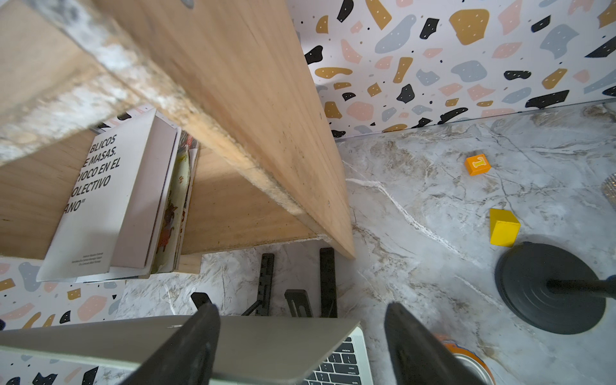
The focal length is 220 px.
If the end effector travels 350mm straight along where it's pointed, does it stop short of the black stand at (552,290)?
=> no
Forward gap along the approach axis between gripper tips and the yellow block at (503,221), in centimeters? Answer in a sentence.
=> The fingertips would come level with the yellow block at (503,221) after a forward move of 22.6cm.
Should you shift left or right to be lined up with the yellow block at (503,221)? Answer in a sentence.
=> To grasp the yellow block at (503,221), the jaws have to slide right.
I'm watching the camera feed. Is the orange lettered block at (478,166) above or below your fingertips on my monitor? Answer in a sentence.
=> In the picture, the orange lettered block at (478,166) is above the fingertips.
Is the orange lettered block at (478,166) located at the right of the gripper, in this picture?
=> yes
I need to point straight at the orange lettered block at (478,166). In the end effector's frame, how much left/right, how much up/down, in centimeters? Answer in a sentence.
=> Aligning the claw with the orange lettered block at (478,166) in the end effector's frame takes 31.4cm to the right and 4.9cm down.
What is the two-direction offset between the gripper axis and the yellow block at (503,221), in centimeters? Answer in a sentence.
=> The sideways and vertical offset from the gripper's axis to the yellow block at (503,221) is 31.5cm to the right and 10.5cm down.
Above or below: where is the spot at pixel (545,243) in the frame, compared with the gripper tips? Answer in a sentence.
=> In the frame, the spot at pixel (545,243) is above the gripper tips.
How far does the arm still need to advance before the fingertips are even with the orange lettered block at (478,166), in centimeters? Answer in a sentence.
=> For the fingertips to be even with the orange lettered block at (478,166), the arm must advance 30.9cm.
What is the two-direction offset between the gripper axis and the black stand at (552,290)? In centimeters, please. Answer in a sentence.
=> The alignment correction needed for the black stand at (552,290) in the gripper's own frame is 34.0cm to the right and 15.8cm down.
